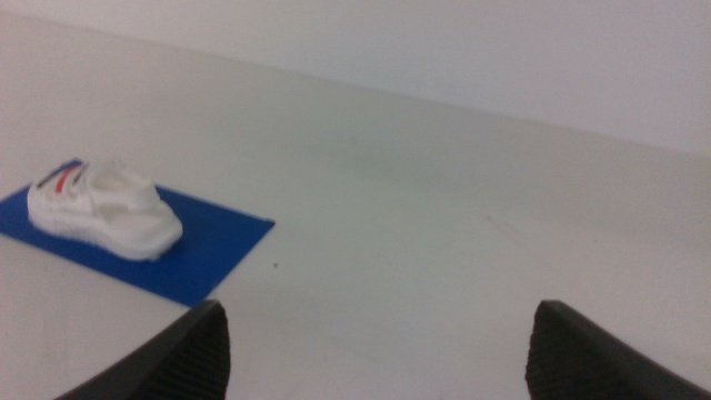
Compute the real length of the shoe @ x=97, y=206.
close to 0.11 metres
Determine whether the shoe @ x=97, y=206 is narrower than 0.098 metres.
yes
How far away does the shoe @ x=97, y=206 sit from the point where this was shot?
Approximately 0.34 metres.
